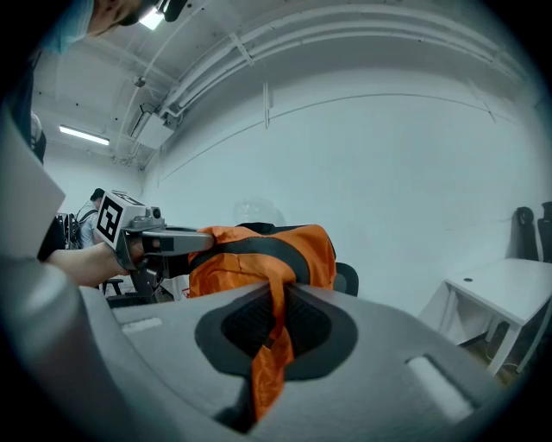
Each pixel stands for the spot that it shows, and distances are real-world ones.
> Measure how far the spot at pixel <258, 179> and the spot at pixel <160, 164> are from each other. Tell me briefly.
roughly 280 cm
> Tell me if the spot at pixel <160, 164> is nearer to the camera than 100 cm.
no
> Checking: how far is the spot at pixel <209, 249> from my camera right now? Answer in a sentence.
It's about 17 cm away.
> What depth does the camera see the spot at pixel <319, 173> at? Answer in a sentence.
It's 86 cm away.
> The spot at pixel <338, 162> or the spot at pixel <222, 131>, which one's closer? Tell me briefly.
The spot at pixel <338, 162>, I think.
> How far does the camera sit from the spot at pixel <223, 123>? Tell me briefly.
136 cm, roughly.
> Does the spot at pixel <258, 179> fall at a range of less than 200 cm from the camera?
yes
> What distance separates the spot at pixel <338, 162> from the spot at pixel <222, 131>? Tell me briefly.
Best guess: 137 cm.
